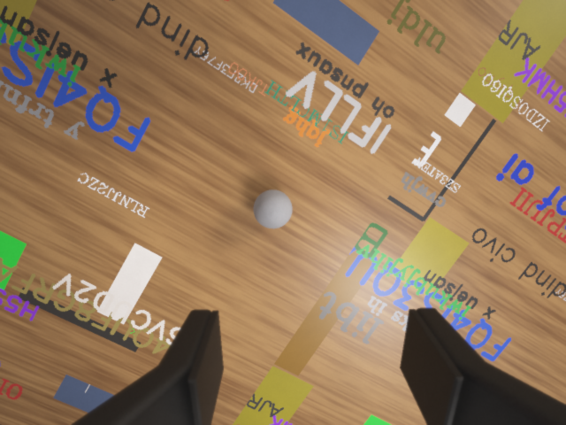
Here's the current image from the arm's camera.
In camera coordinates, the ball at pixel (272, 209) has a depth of 18 centimeters.
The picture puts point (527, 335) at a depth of 24 centimeters.
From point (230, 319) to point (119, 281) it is 9 centimeters.
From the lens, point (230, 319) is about 22 centimeters away.
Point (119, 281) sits 21 centimeters from the camera.
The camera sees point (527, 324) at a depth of 24 centimeters.
